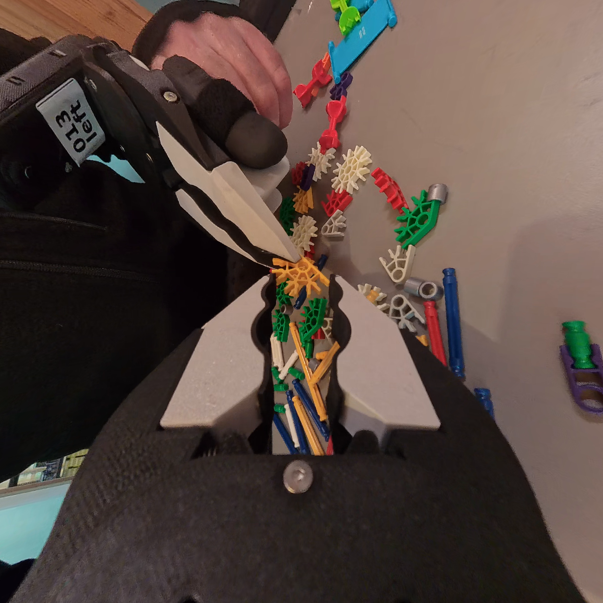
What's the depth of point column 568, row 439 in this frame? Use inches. 3.7 inches or so.
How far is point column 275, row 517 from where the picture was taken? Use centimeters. It's about 4.4 centimeters away.
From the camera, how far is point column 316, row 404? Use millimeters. Somewhere near 189 millimeters.
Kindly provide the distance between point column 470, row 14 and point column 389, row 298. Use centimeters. They're about 17.7 centimeters apart.
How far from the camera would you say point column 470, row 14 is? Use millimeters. Estimated at 153 millimeters.
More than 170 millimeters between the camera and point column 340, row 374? Nope
